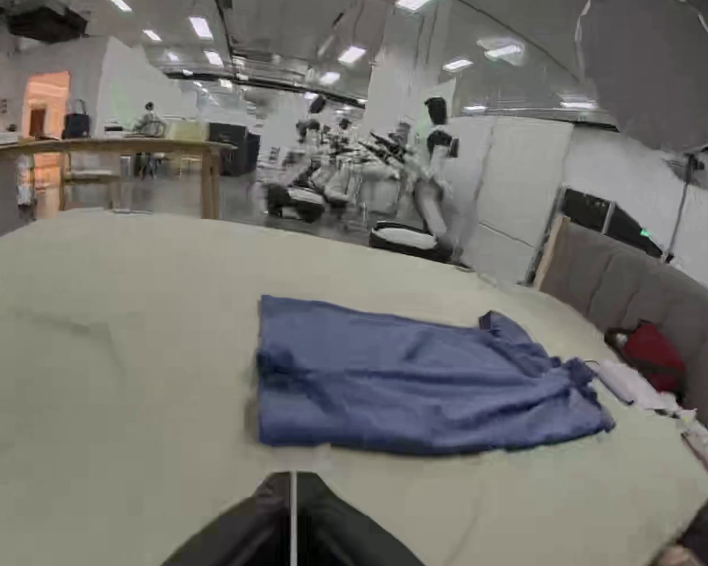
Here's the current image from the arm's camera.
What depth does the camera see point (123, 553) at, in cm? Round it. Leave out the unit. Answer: 12
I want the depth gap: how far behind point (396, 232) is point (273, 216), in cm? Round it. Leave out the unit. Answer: 109
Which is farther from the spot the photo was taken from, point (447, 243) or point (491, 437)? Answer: point (447, 243)
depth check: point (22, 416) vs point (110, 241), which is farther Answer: point (110, 241)
